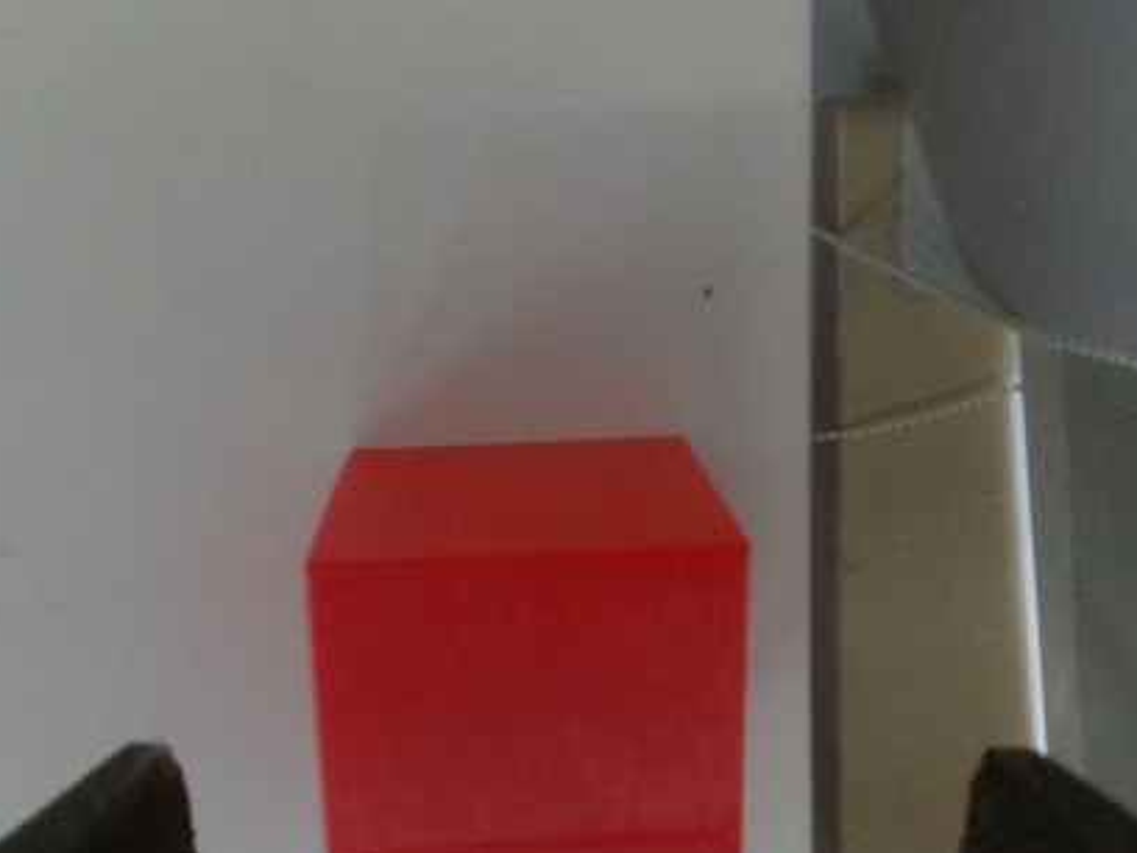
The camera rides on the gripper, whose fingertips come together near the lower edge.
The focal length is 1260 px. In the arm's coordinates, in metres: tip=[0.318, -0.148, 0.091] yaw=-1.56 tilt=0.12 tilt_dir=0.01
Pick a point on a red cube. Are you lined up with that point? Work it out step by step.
Red cube: pixel (528, 684)
Going straight down, the gripper lands at: (571, 720)
Error right in the picture ≈ -0.005 m
Error up in the picture ≈ 0.004 m
Picture right, in the arm's axes = (cos(yaw), sin(yaw)) = (cos(-1.56), sin(-1.56)) = (0.011, -1.000)
Picture up, in the arm's axes = (-sin(yaw), cos(yaw)) = (1.000, 0.011)
Move = error right × picture right + error up × picture up = -0.005 × (0.011, -1.000) + 0.004 × (1.000, 0.011) = (0.004, 0.005) m
New position = tip + move = (0.318, -0.148) + (0.004, 0.005) = (0.322, -0.143) m
Length of the move = √(0.004² + 0.005²) = 0.006 m
Lined up (within 0.02 m)? 0.006 < 0.02, so yes
